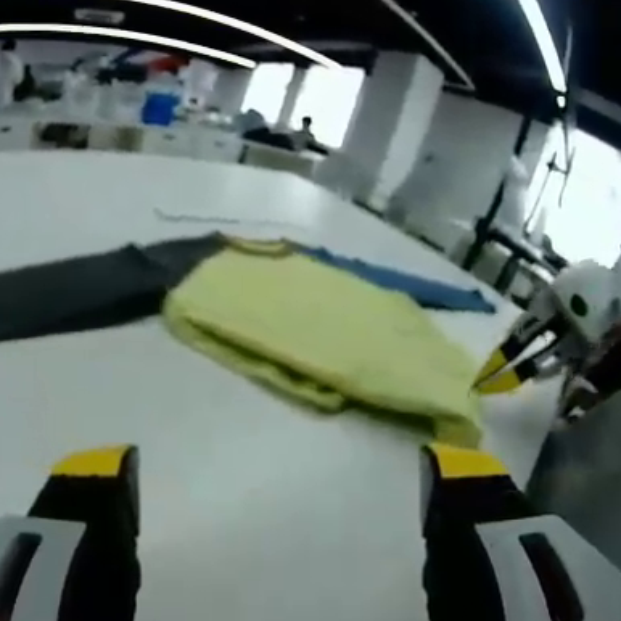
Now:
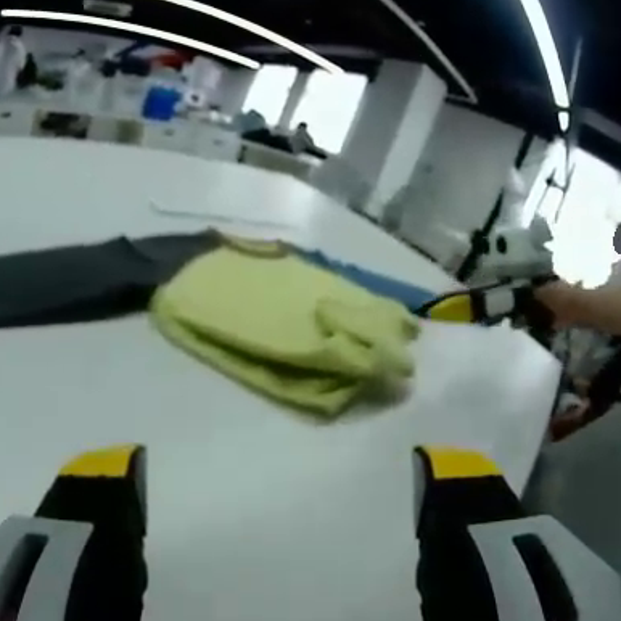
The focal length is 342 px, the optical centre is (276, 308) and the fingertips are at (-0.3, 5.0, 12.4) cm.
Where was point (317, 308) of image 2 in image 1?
[324, 304]
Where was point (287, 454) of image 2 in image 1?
[298, 449]
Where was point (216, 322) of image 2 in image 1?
[225, 323]
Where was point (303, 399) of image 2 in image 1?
[313, 396]
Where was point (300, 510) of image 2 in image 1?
[311, 504]
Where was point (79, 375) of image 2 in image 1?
[96, 380]
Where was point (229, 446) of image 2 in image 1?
[242, 443]
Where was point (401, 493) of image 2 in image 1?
[407, 488]
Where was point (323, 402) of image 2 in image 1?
[333, 398]
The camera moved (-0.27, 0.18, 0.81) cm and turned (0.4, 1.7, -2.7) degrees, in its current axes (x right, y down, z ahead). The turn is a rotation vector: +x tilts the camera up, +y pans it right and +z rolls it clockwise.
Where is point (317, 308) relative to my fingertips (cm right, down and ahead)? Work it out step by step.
Same point in image 1: (324, 304)
Lens distortion: small
Without the rotation = (324, 304) rotated by (-0.4, -1.7, 2.7) degrees = (314, 308)
Disparity in x = 314 - 317 = -3 px, too small to triangulate
Estimated depth ~ 36.5 cm
Right of the camera = (x - centre x) * depth / focal length = (317 - 276) * 36.5 / 342 = 4.4 cm
Down from the camera = (y - centre y) * depth / focal length = (308 - 308) * 36.5 / 342 = 0.0 cm
From the fingertips = (right, down, depth) - fingertips = (4.4, 0.0, 36.5) - (-0.3, 5.0, 12.4) = (4.7, -5.0, 24.1) cm
Would the fingertips close on that exact spot? no
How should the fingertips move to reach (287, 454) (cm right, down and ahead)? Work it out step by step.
Same point in image 1: (298, 449)
Lens distortion: small
Without the rotation = (298, 449) rotated by (-0.4, -1.7, 2.7) degrees = (281, 452)
Disparity in x = 281 - 287 = -6 px, too small to triangulate
Estimated depth ~ 20.6 cm
Right of the camera ~ 0.7 cm
Down from the camera ~ 9.4 cm
From the fingertips = (right, down, depth) - fingertips = (0.7, 9.4, 20.6) - (-0.3, 5.0, 12.4) = (1.0, 4.4, 8.2) cm
Would the fingertips close on that exact spot? no
